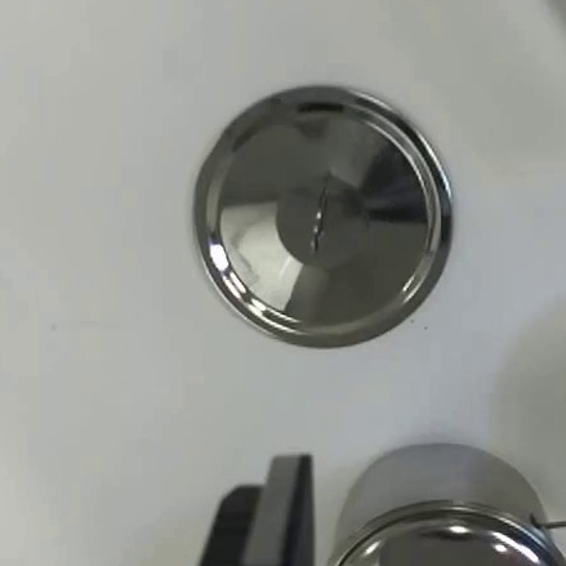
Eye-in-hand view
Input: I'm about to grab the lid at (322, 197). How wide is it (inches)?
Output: 3.9 inches
